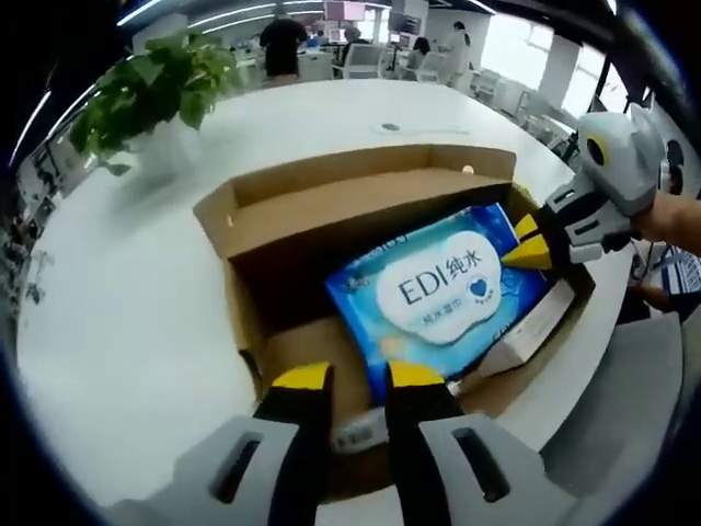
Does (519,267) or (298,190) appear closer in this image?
(519,267)

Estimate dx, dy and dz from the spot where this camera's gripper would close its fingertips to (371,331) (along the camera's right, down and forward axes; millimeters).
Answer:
(11, -1, 32)

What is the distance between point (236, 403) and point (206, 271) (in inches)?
5.85

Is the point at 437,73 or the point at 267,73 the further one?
the point at 437,73

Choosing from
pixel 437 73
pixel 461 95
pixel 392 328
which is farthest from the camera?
pixel 437 73

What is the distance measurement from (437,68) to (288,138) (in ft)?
10.741

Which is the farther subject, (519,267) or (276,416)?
(519,267)

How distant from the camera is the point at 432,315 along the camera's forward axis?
156mm

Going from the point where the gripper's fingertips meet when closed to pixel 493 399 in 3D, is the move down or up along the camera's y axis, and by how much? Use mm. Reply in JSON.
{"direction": "down", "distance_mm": 38}

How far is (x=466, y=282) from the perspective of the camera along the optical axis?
16.6cm

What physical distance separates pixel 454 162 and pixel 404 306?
24.4 centimetres

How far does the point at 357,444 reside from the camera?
12.1 cm

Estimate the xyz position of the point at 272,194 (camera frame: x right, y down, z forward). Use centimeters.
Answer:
(-10.7, -8.2, 26.4)

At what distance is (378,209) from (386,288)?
2.23 inches

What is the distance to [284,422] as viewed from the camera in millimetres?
61

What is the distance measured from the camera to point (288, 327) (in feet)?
0.630

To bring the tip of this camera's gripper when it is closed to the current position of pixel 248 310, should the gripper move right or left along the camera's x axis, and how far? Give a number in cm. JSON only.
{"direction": "left", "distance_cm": 6.9}

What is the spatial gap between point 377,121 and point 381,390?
0.533 meters

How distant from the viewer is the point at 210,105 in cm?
29.9

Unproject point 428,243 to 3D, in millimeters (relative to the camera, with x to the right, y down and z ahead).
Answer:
(56, -14, 179)

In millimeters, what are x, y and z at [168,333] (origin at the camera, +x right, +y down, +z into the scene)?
(-204, 78, 175)

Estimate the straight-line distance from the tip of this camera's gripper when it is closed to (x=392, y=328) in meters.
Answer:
0.041

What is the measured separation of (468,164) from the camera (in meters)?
0.273

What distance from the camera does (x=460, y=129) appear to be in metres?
0.505

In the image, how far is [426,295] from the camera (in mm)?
162

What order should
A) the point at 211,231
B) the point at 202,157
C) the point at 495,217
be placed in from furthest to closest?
the point at 202,157 > the point at 495,217 > the point at 211,231

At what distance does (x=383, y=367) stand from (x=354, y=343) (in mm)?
47
